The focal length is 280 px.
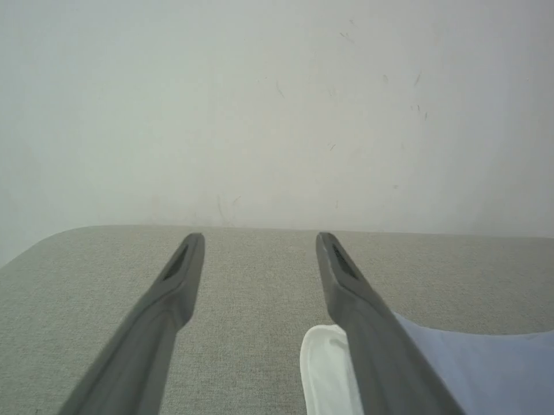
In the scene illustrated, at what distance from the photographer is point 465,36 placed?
50.6 cm

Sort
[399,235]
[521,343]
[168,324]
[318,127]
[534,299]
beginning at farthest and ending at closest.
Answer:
[318,127], [399,235], [534,299], [521,343], [168,324]

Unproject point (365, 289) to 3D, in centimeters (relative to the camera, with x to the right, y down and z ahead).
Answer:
(2.3, 2.2, 7.6)

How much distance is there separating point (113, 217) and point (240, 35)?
479 mm

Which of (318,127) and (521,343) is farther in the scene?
(318,127)

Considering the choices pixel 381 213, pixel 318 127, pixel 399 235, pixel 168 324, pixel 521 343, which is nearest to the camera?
pixel 168 324

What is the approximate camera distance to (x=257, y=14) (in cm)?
47.4

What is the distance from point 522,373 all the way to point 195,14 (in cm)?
63.2

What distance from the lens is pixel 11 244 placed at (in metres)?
0.664

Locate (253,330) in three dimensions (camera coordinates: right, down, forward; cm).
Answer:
(-2.3, 11.8, 27.4)

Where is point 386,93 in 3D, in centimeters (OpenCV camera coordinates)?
(21.0, -22.1, 54.5)

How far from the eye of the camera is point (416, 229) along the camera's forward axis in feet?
2.259

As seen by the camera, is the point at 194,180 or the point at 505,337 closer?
the point at 505,337

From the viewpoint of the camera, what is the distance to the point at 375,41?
503 millimetres

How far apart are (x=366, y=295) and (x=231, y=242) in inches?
14.45

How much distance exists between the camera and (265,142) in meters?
0.579

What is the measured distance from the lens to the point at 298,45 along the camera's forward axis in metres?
0.500

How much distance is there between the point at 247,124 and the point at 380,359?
0.543m

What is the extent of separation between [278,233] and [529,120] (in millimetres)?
585

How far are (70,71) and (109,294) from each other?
1.441 feet

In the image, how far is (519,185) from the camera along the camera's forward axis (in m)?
0.649

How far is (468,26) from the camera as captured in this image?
0.499 m
